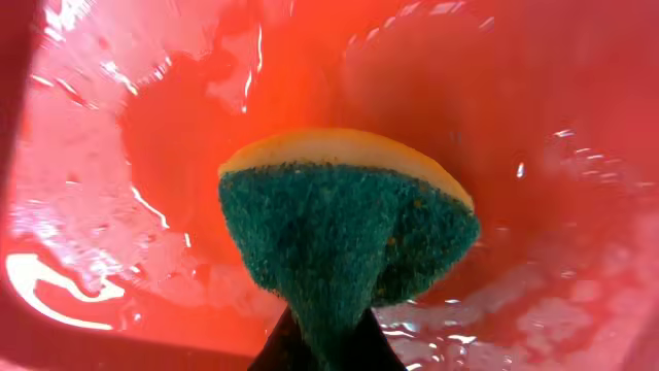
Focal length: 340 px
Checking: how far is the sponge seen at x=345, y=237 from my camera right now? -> 6.7 centimeters
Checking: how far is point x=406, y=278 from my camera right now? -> 7.9 centimeters
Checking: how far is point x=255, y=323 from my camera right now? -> 16.0 centimeters
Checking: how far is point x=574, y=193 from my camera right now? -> 18.2 centimeters
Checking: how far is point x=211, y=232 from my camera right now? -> 14.3 centimeters
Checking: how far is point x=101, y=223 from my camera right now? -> 13.2 centimeters
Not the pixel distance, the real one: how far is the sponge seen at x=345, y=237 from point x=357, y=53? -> 9.5 centimeters
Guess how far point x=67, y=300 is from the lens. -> 13.8 centimeters
